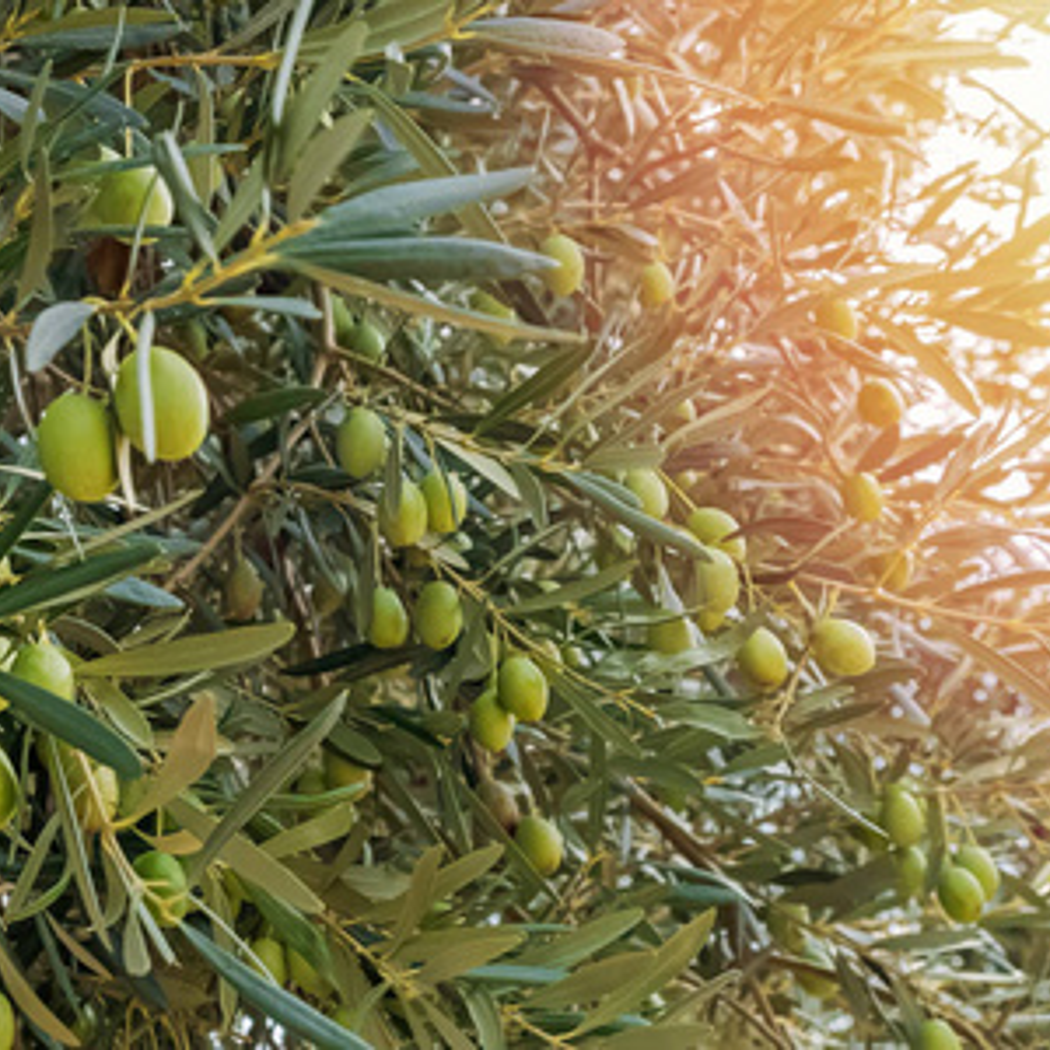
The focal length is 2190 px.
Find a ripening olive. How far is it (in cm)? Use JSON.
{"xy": [166, 404], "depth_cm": 45.9}
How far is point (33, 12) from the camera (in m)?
0.555
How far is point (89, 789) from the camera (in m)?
0.512
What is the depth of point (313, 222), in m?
0.420
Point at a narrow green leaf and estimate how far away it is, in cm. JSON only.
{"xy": [194, 652], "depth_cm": 49.7}
